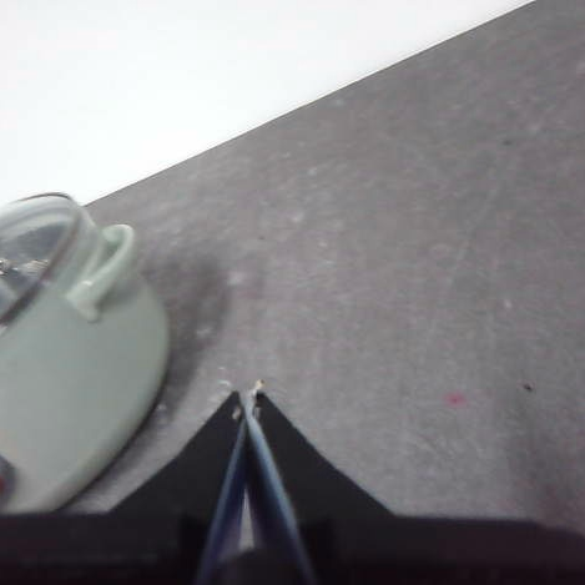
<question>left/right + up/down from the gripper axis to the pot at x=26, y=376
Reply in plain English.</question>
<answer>Go 12.6 cm left and 8.7 cm down.</answer>
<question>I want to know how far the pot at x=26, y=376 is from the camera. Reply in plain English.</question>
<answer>Depth: 32.4 cm.</answer>
